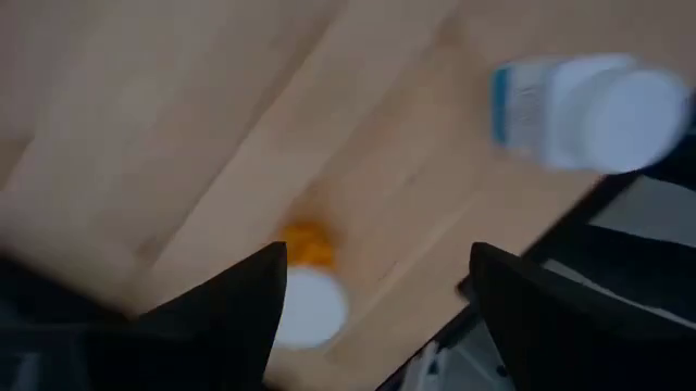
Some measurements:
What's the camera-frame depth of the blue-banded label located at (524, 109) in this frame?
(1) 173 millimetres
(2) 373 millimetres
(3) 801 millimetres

1

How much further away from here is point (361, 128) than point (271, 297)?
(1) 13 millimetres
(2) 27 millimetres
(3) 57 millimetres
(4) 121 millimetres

4

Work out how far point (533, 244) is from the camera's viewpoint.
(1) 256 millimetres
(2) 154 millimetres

1

